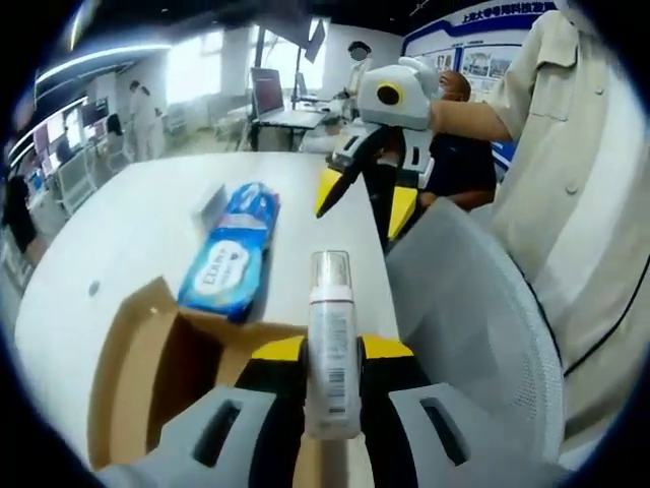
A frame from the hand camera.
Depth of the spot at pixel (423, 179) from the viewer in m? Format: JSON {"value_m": 0.185}
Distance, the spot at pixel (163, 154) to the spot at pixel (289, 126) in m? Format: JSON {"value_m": 3.728}
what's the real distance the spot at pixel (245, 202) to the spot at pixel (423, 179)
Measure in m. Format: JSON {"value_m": 0.323}
